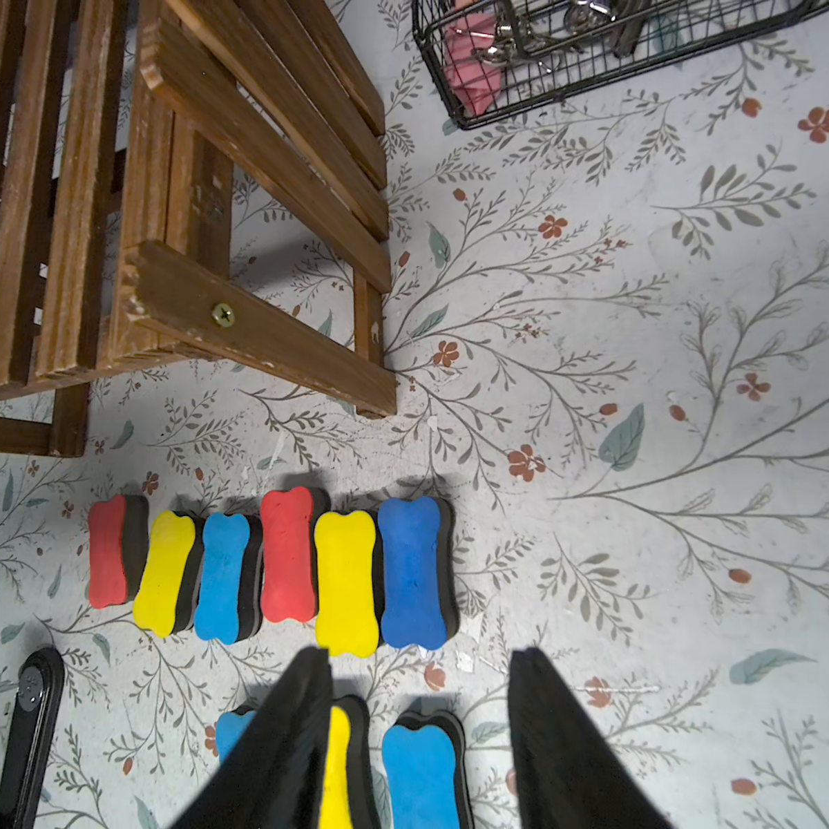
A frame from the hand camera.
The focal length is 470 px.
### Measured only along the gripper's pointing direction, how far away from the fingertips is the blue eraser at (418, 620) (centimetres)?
10.3cm.

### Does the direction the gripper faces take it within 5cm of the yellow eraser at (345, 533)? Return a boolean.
False

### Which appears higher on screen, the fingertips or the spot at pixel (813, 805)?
The fingertips.

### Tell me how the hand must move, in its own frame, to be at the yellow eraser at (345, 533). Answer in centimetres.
Left: 4.6cm, down: 8.8cm, forward: 14.1cm.

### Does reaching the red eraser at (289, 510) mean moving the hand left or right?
Left.

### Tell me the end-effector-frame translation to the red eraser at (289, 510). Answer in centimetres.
Left: 8.1cm, down: 8.8cm, forward: 15.9cm.

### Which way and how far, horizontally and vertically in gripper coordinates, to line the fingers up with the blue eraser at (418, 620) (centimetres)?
Left: 0.4cm, down: 10.8cm.

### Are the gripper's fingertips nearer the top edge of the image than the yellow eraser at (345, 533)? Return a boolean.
False.

